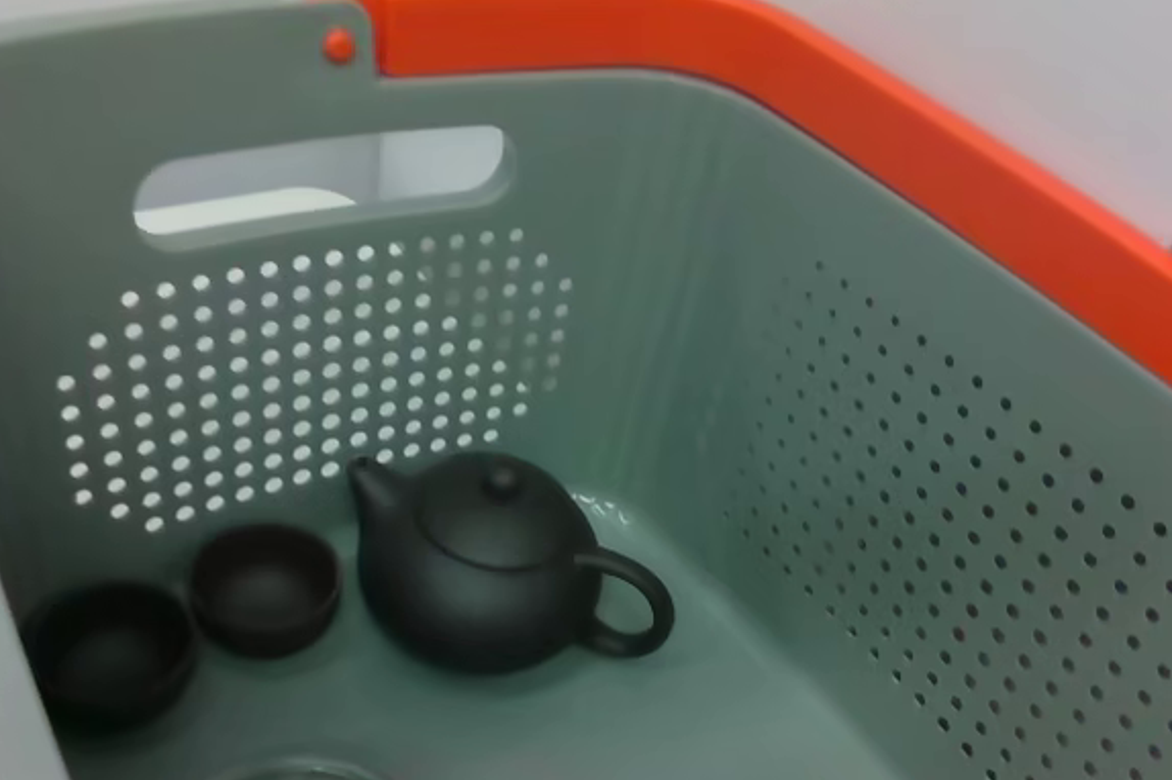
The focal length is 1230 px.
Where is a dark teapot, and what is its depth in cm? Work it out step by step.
Pixel: (489, 572)
Edge pixels: (500, 454), (524, 667)
Span in pixels = sqrt((524 - 500)^2 + (667 - 454)^2) = 214 px
Real span ≈ 6.8 cm
Depth = focal length * real span / span in pixels = 1230 * 6.8 / 214 = 39.1 cm
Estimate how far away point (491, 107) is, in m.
0.368
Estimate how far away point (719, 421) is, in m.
0.435
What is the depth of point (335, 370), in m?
0.403
